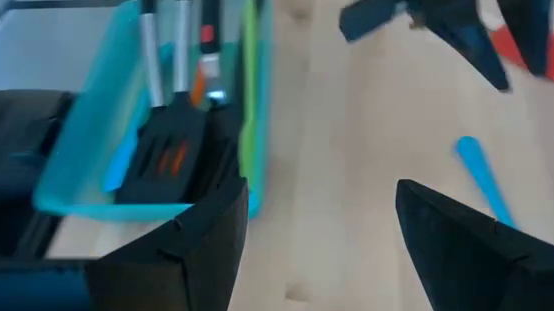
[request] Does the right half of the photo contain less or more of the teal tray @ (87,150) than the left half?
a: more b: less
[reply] b
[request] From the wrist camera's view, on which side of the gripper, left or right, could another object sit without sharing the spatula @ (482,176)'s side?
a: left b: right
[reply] a
